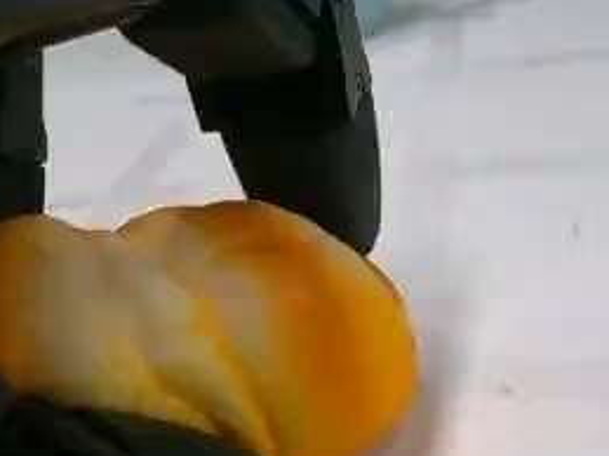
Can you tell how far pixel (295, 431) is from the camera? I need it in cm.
13.0cm.
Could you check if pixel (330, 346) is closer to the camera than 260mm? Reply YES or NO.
YES.
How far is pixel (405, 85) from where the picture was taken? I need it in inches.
12.7in.
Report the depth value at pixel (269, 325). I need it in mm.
128mm.
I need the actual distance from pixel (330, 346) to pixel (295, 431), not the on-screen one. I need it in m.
0.013m.
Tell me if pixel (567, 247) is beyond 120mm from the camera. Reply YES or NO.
YES.
